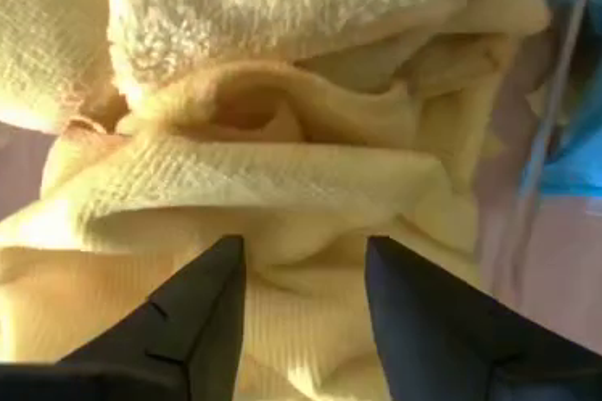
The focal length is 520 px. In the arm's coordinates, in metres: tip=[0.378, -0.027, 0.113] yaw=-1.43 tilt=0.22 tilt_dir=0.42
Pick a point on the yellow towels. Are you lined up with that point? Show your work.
Yellow towels: pixel (277, 184)
Where the gripper would land: (310, 238)
Error right in the picture ≈ -0.008 m
Error up in the picture ≈ 0.016 m
Picture right, in the arm's axes = (cos(yaw), sin(yaw)) = (cos(-1.43), sin(-1.43)) = (0.140, -0.990)
Picture up, in the arm's axes = (-sin(yaw), cos(yaw)) = (0.990, 0.140)
Move = error right × picture right + error up × picture up = -0.008 × (0.140, -0.990) + 0.016 × (0.990, 0.140) = (0.015, 0.010) m
Goal = tip + move = (0.378, -0.027) + (0.015, 0.010) = (0.393, -0.017) m
Distance to move = √(0.015² + 0.010²) = 0.018 m
Lined up (within 0.02 m)? 0.018 < 0.02, so yes
